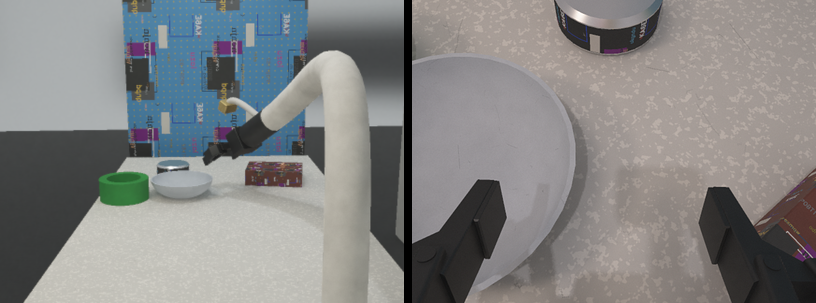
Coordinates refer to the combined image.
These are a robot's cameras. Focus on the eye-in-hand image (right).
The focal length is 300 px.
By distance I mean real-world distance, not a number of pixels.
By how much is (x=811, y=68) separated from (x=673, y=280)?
0.20 m

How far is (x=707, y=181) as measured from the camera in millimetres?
200

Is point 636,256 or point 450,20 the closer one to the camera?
point 636,256

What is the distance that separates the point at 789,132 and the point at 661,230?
0.12 meters

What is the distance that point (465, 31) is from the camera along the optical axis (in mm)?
242

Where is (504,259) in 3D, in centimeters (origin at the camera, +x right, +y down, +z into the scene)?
(-5.7, 5.6, 15.5)

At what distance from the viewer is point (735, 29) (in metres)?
0.26

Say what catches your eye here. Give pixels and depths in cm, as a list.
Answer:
- bowl (489, 141): 20.0 cm
- can (608, 23): 20.8 cm

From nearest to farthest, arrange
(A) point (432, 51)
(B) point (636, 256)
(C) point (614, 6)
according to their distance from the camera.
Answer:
(B) point (636, 256), (C) point (614, 6), (A) point (432, 51)

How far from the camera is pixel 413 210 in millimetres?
180

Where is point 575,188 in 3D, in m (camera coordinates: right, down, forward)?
(-0.025, 0.024, 0.194)

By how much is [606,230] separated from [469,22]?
0.20 meters

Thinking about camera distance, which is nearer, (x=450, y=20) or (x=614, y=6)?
(x=614, y=6)

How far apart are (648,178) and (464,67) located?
0.14 meters

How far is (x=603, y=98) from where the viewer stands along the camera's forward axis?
8.76 inches

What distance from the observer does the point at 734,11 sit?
0.868 ft

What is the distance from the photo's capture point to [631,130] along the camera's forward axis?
0.698 ft

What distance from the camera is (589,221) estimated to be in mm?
186
